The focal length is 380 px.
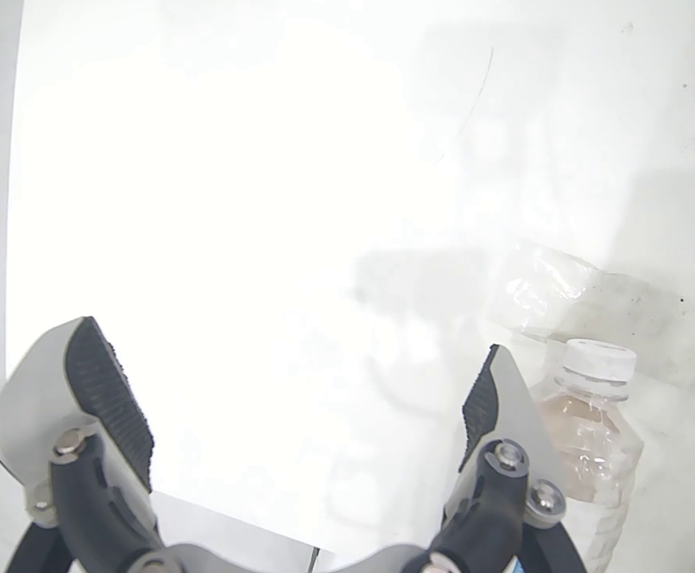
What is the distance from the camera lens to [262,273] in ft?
0.755

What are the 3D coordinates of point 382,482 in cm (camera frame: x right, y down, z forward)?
(2.5, 13.2, 24.4)

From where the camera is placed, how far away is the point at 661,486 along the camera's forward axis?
0.231 metres

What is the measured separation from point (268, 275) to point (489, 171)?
0.135 meters

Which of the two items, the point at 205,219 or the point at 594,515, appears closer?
the point at 594,515

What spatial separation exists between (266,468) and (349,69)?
253 mm

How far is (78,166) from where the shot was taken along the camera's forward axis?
0.750ft

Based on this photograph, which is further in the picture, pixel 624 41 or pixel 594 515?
pixel 624 41

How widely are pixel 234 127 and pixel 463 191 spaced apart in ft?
0.440

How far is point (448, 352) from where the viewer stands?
229 millimetres

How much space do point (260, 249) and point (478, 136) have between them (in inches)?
5.27

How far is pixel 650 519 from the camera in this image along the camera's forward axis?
0.235 metres

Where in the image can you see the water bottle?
[589,453]

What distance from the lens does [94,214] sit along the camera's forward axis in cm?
23.2

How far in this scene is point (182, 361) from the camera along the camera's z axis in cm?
24.2

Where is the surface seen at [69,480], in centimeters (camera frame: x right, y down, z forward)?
(-5.6, 3.9, 6.4)

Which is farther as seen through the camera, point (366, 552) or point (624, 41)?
point (366, 552)

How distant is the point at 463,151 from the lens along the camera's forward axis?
0.704 feet
